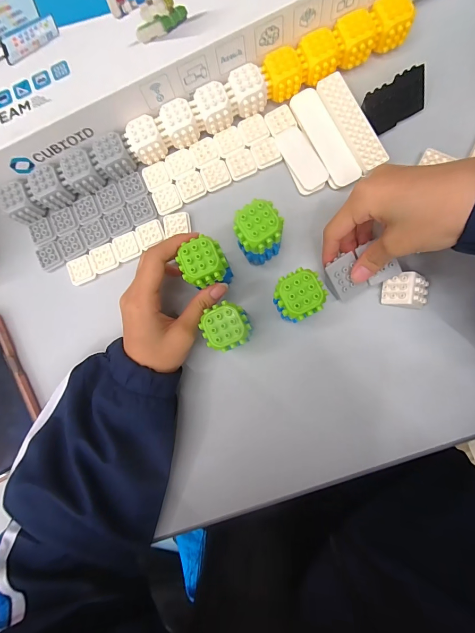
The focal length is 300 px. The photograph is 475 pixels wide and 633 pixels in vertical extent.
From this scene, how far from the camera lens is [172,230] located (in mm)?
317

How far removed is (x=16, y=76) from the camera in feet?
0.946

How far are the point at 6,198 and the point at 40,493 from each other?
11.00 inches

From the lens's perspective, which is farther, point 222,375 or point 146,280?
point 222,375

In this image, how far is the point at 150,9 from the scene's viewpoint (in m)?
0.280

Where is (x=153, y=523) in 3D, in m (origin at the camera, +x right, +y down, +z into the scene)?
(-0.078, 0.192, 0.282)

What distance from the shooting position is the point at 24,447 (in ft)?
0.921

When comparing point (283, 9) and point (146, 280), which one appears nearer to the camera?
point (146, 280)

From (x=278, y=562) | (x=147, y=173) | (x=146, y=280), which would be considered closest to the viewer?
(x=146, y=280)

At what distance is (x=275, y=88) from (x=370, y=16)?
10.5 cm

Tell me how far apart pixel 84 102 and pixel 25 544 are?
0.387 m

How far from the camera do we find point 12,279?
33.7 cm

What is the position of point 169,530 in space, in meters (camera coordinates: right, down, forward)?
(-0.066, 0.207, 0.295)

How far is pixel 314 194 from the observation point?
30.8cm

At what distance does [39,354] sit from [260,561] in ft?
0.986

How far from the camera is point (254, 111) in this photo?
309 mm

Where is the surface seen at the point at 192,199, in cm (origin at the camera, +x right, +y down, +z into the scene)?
(-4.7, -12.3, 32.0)

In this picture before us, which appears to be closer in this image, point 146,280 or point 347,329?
point 146,280

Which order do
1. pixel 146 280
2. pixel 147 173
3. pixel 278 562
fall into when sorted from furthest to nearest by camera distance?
pixel 147 173 → pixel 278 562 → pixel 146 280

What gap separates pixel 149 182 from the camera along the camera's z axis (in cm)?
32.3

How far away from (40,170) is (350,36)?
1.069 ft

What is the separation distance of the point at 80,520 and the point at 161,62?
0.398m

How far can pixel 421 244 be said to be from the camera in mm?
211
